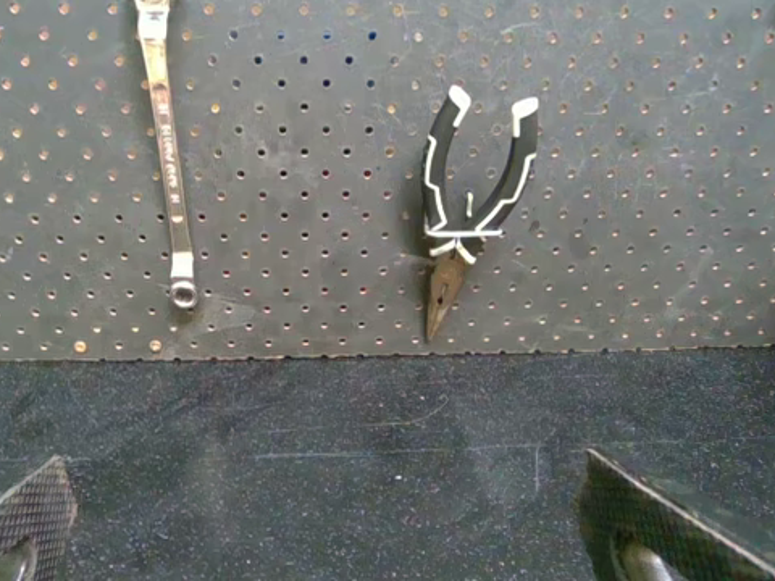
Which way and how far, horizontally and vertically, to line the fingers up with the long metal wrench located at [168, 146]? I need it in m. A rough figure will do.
0.10 metres to the left, then 0.01 metres up
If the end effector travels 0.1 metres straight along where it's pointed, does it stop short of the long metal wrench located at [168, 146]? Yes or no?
yes
